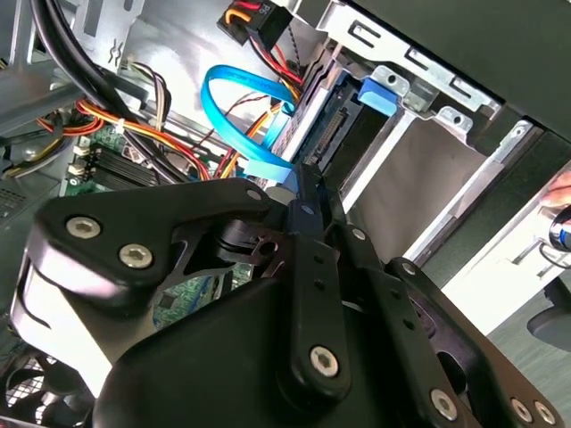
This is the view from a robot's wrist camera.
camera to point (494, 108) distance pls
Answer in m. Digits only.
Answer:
0.144
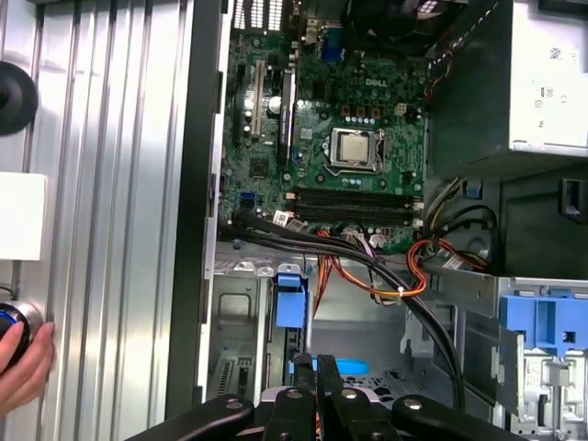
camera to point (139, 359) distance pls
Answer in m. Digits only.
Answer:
0.416
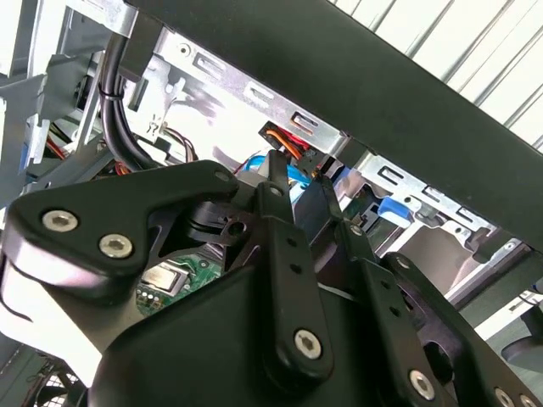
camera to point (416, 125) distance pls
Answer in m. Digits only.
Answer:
0.134
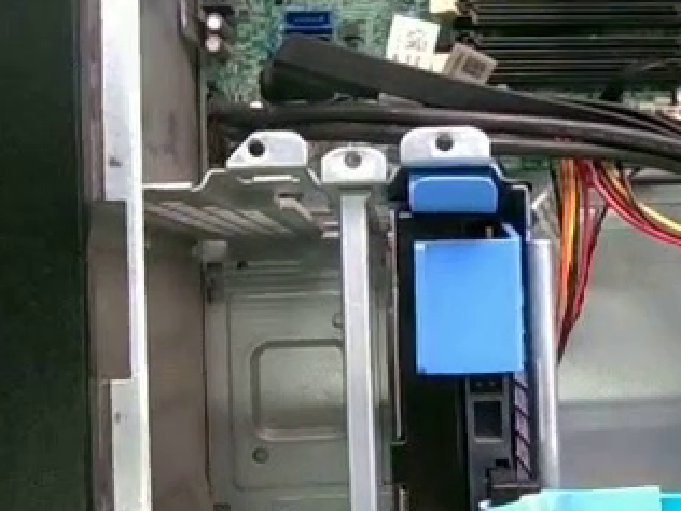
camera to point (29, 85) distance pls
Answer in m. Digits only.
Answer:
0.154
